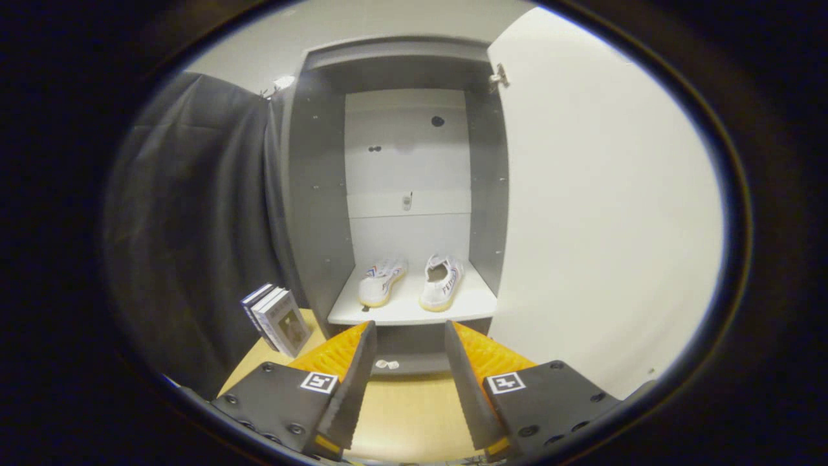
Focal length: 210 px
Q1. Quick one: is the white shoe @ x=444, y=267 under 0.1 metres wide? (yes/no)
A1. Yes

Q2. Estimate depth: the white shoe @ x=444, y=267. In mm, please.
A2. The depth is 473 millimetres.

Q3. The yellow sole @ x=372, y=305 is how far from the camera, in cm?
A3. Estimated at 38.4 centimetres.

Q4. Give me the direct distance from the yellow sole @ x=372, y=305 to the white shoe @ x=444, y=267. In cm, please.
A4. About 18.6 centimetres.

